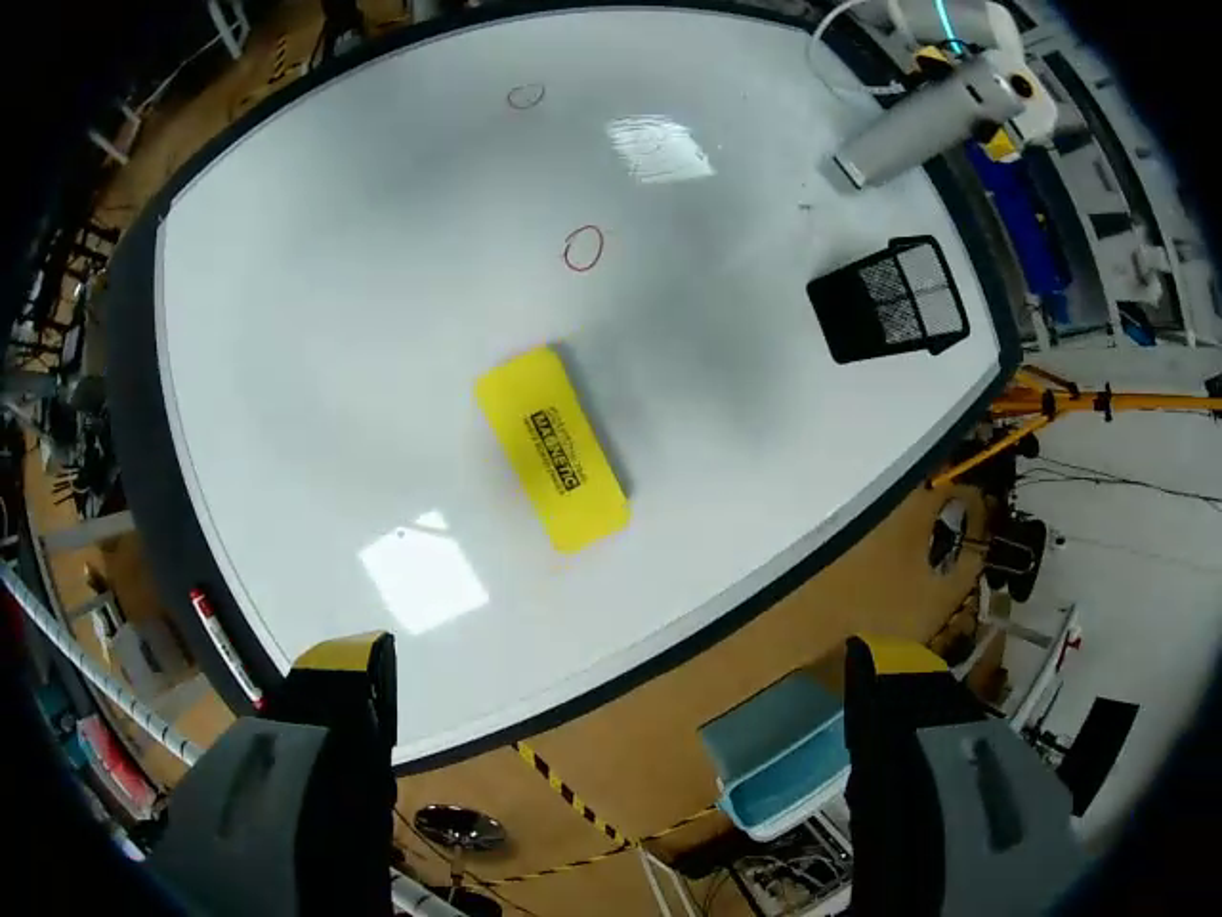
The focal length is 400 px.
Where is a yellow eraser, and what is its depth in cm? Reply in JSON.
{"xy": [527, 400], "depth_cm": 20.9}
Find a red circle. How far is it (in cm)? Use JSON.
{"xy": [587, 228], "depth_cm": 23.3}
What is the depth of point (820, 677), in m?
1.310
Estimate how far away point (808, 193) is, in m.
0.272
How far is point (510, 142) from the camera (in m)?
0.214
